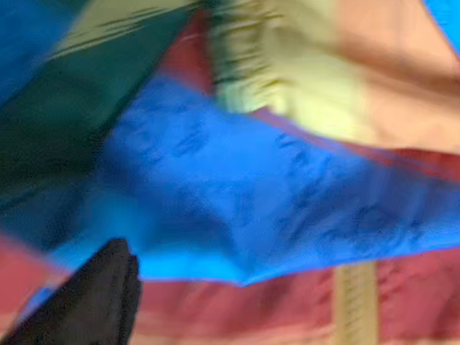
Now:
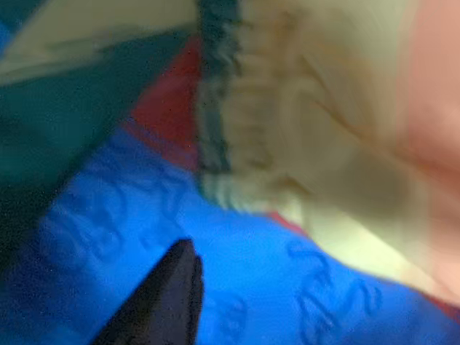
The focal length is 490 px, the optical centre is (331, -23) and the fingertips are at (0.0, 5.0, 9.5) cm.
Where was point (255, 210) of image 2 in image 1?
[254, 108]
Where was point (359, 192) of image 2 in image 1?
[323, 80]
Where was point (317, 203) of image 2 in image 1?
[298, 89]
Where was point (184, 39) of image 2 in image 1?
[191, 12]
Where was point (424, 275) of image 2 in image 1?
[370, 130]
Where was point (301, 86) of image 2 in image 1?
[276, 24]
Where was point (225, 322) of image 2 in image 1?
[239, 203]
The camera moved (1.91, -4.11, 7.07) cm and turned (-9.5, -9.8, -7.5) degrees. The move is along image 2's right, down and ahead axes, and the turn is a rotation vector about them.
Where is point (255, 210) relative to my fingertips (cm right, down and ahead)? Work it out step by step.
Match in image 1: (254, 108)
Lens distortion: small
Without the rotation = (254, 108) rotated by (9.5, 9.8, 7.5) degrees = (329, 17)
Disparity in y = 17 - 210 = -193 px
Pixels from centre = 17 - (-23) = 40 px
Depth = (focal length * move down - pixels from centre * move ahead) / disparity = (490 * (-4.11) - 40 * 7.07) / (-193) = (-2013.9 - 282.8) / (-193) = -2296.7 / (-193) = 11.9 cm
Right of the camera ~ -1.9 cm
Down from the camera ~ 5.3 cm
From the fingertips = (right, down, depth) - fingertips = (-1.9, 5.3, 11.9) - (0.0, 5.0, 9.5) = (-1.9, 0.3, 2.4) cm
Between the fingers? no
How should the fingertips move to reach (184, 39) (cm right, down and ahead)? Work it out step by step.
Match in image 1: (191, 12)
Lens distortion: small
Without the rotation = (191, 12) rotated by (9.5, 9.8, 7.5) degrees = (280, -82)
Disparity in y = -82 - 39 = -121 px
Pixels from centre = -82 - (-23) = -59 px
Depth = (focal length * move down - pixels from centre * move ahead) / disparity = (490 * (-4.11) - (-59) * 7.07) / (-121) = (-2013.9 - (-417.13)) / (-121) = -1596.77 / (-121) = 13.2 cm
Right of the camera ~ -3.9 cm
Down from the camera ~ 1.5 cm
From the fingertips = (right, down, depth) - fingertips = (-3.9, 1.5, 13.2) - (0.0, 5.0, 9.5) = (-3.9, -3.5, 3.7) cm
Between the fingers? no
